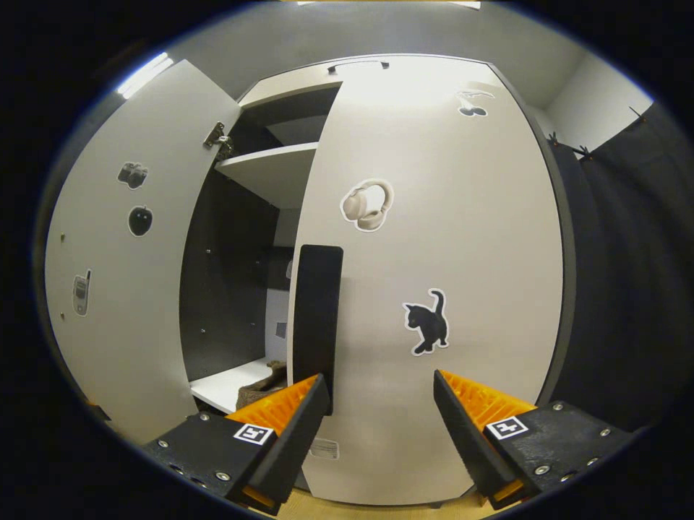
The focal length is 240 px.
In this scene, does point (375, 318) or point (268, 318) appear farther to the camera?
point (268, 318)

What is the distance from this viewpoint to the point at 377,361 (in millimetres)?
175

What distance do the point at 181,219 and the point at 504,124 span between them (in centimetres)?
47.5

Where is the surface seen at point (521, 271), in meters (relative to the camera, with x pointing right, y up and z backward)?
(0.149, -0.010, -0.157)

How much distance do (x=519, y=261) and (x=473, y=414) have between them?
149mm

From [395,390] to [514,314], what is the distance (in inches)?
5.01

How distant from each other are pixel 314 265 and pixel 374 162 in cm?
13.2

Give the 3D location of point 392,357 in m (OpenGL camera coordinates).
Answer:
(0.036, -0.091, -0.173)

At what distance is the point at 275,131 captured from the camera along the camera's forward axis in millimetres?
451

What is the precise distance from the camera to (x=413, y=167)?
0.200 metres

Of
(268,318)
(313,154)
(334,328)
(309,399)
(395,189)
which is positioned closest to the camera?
(309,399)

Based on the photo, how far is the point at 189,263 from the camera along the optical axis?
0.324 m

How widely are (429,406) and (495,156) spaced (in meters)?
0.286

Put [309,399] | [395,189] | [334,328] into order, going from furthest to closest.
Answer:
[395,189] → [334,328] → [309,399]

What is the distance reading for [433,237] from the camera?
0.600ft

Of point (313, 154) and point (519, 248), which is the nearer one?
point (519, 248)

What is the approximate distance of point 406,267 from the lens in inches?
7.25

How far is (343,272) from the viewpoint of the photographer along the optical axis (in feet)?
0.645

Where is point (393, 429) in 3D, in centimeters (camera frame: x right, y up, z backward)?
(3.7, -17.9, -15.6)

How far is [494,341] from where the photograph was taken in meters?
0.153

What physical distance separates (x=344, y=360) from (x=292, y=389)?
2.75 inches

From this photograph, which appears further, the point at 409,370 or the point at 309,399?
the point at 409,370

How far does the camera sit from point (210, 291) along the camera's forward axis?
38.4 centimetres
